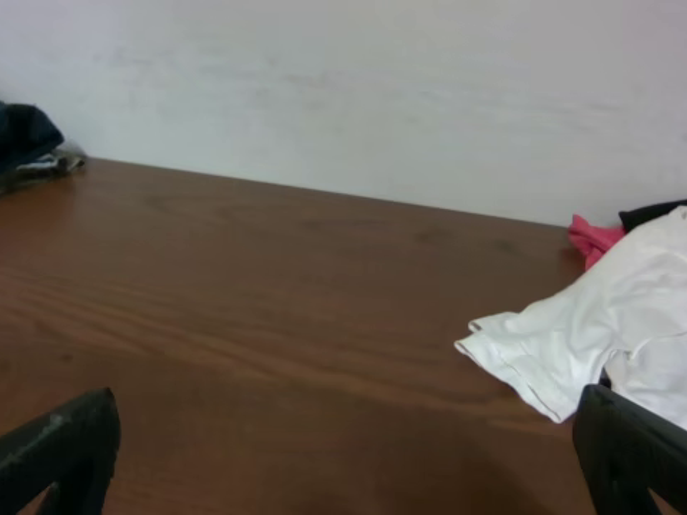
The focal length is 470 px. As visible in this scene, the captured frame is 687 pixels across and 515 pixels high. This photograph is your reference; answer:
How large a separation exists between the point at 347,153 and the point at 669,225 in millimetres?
380

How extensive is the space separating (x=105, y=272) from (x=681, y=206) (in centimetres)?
62.8

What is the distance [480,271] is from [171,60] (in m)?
0.459

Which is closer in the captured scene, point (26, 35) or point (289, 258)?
point (289, 258)

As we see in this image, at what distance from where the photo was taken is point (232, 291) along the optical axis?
1.389 ft

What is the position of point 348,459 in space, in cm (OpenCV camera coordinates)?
(0.3, 12.4, 28.3)

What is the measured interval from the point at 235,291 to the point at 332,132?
26.7cm

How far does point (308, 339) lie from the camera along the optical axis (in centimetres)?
37.5

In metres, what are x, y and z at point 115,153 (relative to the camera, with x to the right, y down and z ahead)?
(-0.329, -0.150, 0.666)

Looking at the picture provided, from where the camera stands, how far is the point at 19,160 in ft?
1.831

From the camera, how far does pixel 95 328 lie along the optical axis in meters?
0.365

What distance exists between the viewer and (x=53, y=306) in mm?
383

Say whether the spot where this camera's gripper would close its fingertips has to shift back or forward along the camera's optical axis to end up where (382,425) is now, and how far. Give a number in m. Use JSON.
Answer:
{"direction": "forward", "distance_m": 0.213}

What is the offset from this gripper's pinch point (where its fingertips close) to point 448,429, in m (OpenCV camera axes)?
(0.070, 0.080, 0.213)

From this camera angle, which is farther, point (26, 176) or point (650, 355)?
point (26, 176)

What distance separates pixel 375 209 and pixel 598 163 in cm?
27.3

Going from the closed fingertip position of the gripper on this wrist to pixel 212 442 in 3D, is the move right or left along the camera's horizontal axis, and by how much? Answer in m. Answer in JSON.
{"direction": "left", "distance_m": 0.080}

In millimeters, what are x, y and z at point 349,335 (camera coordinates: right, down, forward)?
(5, 64, 383)

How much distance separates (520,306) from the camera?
43.9 cm

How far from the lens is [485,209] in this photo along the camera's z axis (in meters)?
0.606

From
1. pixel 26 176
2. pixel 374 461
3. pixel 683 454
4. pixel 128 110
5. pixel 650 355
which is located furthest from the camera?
pixel 128 110

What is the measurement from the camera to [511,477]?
0.281m

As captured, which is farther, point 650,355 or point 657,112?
point 657,112

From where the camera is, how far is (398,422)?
1.020 feet

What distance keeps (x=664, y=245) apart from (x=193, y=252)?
0.489 m

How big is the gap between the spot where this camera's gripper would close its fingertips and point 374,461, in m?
0.210

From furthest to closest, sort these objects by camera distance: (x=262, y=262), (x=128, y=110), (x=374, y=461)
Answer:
(x=128, y=110), (x=262, y=262), (x=374, y=461)
